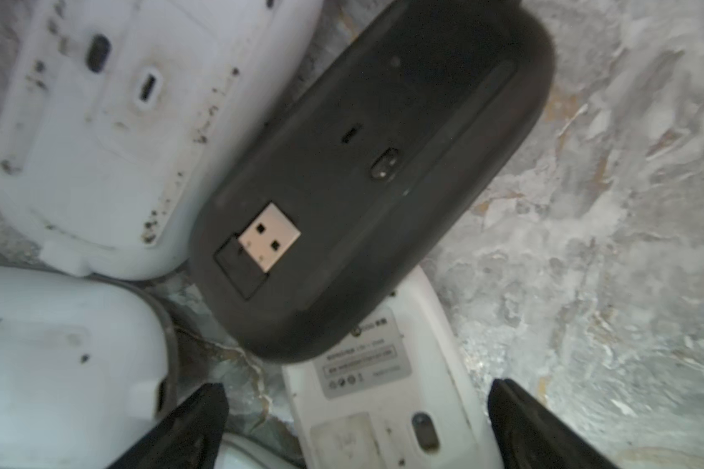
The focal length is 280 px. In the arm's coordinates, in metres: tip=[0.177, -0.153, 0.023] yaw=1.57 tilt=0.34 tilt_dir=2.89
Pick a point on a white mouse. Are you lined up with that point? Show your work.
White mouse: pixel (389, 409)
Where the gripper would land: (358, 389)
Gap right in the picture ≈ 0.008 m
Gap up in the picture ≈ 0.004 m
Picture right, in the arm's axes = (cos(yaw), sin(yaw)) = (cos(1.57), sin(1.57)) = (0.001, 1.000)
Picture up, in the arm's axes = (-sin(yaw), cos(yaw)) = (-1.000, 0.001)
Move = gap right * picture right + gap up * picture up = 0.008 * (0.001, 1.000) + 0.004 * (-1.000, 0.001) = (-0.004, 0.008) m
Target = tip + move = (0.177, -0.153) + (-0.004, 0.008) = (0.173, -0.145) m
Distance to move = sqrt((-0.004)^2 + 0.008^2) = 0.009 m
Lined up (within 0.02 m)? 0.009 < 0.02, so yes
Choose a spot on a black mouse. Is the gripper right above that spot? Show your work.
Black mouse: pixel (374, 171)
Where the gripper would land: (358, 389)
Gap right in the picture ≈ 0.004 m
Gap up in the picture ≈ 0.067 m
Picture right, in the arm's axes = (cos(yaw), sin(yaw)) = (cos(1.57), sin(1.57)) = (0.001, 1.000)
Picture up, in the arm's axes = (-sin(yaw), cos(yaw)) = (-1.000, 0.001)
Move = gap right * picture right + gap up * picture up = 0.004 * (0.001, 1.000) + 0.067 * (-1.000, 0.001) = (-0.067, 0.004) m
Target = tip + move = (0.177, -0.153) + (-0.067, 0.004) = (0.110, -0.149) m
Distance to move = sqrt((-0.067)^2 + 0.004^2) = 0.067 m
Lined up (within 0.02 m)? 0.067 >= 0.02, so no
